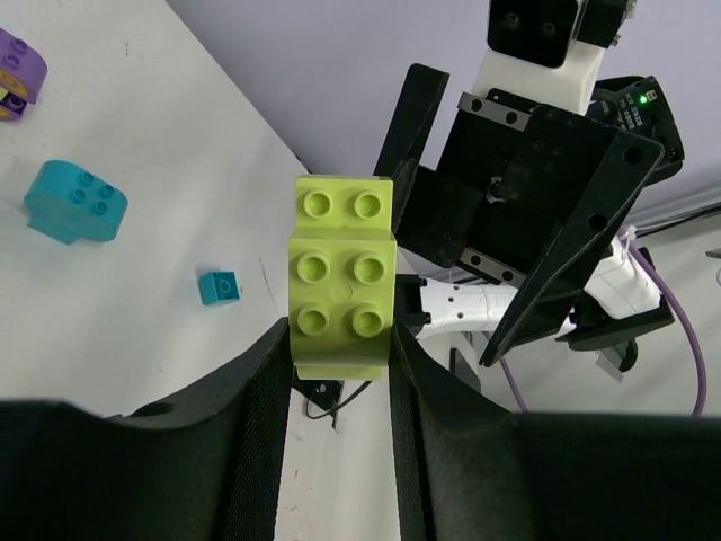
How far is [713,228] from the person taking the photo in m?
0.833

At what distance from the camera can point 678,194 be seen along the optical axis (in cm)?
71.8

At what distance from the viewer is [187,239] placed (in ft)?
1.508

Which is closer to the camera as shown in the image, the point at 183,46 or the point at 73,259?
the point at 73,259

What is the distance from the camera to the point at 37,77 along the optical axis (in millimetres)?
320

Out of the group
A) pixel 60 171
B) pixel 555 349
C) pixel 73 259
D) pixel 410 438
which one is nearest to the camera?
pixel 410 438

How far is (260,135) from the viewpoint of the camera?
62.4 centimetres

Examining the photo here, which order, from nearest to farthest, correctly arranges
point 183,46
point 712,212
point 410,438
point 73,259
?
point 410,438 < point 73,259 < point 183,46 < point 712,212

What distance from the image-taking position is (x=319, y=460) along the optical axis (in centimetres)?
52.4

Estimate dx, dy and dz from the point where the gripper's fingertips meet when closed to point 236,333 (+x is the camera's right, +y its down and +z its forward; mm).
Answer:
(-127, 47, 328)

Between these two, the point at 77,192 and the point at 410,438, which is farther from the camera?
the point at 77,192

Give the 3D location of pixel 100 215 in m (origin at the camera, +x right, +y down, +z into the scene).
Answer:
(-0.192, -0.043, 0.325)

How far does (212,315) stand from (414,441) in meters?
0.406

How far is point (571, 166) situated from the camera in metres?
0.213

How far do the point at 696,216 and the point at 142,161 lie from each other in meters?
0.825

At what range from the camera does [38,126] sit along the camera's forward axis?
1.193ft

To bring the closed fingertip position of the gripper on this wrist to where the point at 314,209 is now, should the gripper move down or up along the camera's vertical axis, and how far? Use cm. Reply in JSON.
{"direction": "up", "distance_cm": 3.7}

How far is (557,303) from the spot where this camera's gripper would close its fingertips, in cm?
12.4

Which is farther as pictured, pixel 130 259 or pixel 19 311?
pixel 130 259

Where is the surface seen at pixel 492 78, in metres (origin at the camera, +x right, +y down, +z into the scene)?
(0.071, -0.104, 0.233)

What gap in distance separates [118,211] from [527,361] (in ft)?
4.023

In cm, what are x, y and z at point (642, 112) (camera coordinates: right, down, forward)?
(16.6, -9.4, 25.4)

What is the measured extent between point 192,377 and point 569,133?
0.370 m

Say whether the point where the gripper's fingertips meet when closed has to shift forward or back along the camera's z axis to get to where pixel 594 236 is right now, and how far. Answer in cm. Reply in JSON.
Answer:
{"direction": "forward", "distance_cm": 3.9}

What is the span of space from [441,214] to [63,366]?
0.296 metres

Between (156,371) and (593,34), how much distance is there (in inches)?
15.55

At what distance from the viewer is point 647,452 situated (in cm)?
3.3
